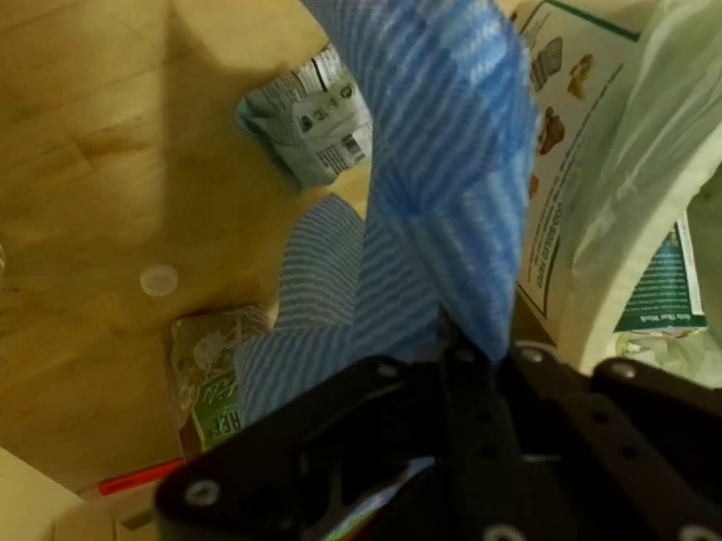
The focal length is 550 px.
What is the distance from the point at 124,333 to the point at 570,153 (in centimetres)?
37.0

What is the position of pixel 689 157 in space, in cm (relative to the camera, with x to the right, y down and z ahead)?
(15.4, -5.3, 26.0)

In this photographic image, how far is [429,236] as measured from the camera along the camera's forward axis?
0.441 feet

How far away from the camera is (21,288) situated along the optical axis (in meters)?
0.401

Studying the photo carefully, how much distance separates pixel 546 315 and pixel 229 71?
0.266m

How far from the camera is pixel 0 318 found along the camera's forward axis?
41.0cm

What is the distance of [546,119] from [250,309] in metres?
0.283

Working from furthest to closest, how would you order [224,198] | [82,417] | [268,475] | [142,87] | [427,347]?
[82,417], [224,198], [142,87], [427,347], [268,475]

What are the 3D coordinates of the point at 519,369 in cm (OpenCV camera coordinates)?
(3.5, 2.2, 12.2)

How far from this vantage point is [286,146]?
14.43 inches

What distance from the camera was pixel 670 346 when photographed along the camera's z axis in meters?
0.405

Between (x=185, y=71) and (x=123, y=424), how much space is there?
34.7cm

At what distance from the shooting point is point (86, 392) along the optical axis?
1.596 feet

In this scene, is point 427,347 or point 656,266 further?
point 656,266

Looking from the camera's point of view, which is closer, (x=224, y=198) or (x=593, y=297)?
(x=593, y=297)

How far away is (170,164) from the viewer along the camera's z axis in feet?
1.266

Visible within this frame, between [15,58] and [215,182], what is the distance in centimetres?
14.1

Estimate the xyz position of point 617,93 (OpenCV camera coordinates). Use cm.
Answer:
(13.7, -9.5, 29.6)

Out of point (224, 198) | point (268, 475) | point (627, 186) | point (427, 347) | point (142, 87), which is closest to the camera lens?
point (268, 475)

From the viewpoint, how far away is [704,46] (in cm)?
25.4

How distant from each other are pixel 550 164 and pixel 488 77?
0.238 m

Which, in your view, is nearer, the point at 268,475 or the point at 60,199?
the point at 268,475

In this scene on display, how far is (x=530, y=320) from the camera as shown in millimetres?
411
